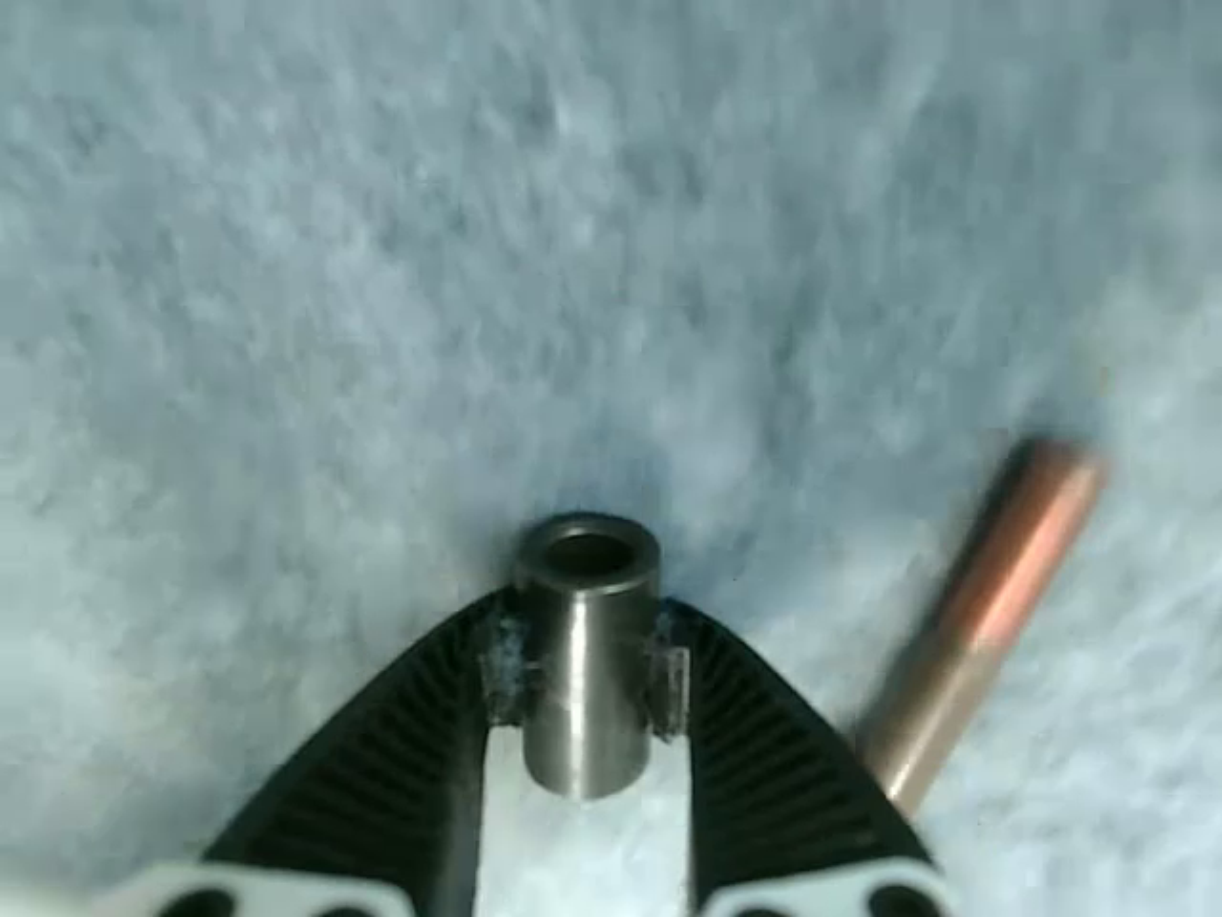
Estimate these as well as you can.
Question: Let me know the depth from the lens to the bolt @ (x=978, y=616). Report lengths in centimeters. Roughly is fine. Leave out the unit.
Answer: 13

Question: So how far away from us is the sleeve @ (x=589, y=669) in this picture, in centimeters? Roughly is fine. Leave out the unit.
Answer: 11

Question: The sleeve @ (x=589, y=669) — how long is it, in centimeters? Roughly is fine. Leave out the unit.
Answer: 4

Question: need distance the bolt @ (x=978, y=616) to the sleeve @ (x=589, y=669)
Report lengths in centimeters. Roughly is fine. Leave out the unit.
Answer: 6

